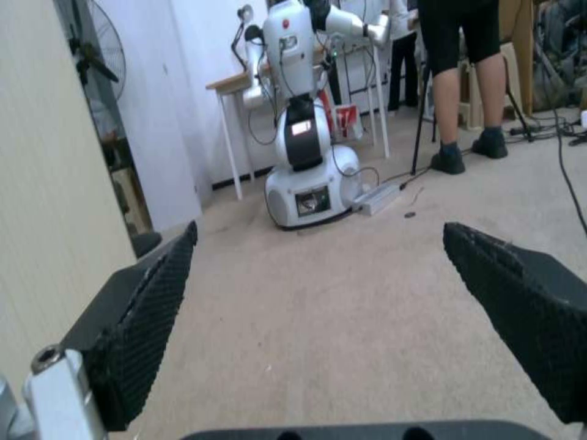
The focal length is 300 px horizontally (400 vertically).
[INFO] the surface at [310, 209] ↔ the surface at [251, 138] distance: 1.33 m
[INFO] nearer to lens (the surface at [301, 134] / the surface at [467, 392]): the surface at [467, 392]
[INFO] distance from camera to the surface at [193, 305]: 1.24 m
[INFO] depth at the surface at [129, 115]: 2.07 m
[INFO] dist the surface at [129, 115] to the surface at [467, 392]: 2.24 m
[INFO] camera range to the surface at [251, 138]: 2.61 m
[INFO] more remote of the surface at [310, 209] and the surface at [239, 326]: the surface at [310, 209]
